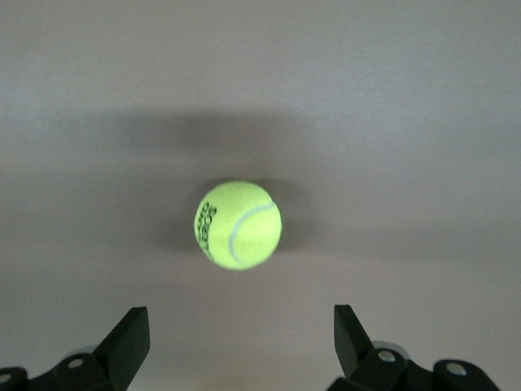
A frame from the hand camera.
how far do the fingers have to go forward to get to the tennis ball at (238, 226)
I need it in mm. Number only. 50
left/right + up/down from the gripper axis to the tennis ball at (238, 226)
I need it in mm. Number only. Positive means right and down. -5, -35
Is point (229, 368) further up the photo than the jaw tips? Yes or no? No
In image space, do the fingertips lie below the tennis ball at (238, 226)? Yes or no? Yes
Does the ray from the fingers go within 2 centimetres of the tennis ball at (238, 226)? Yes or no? No
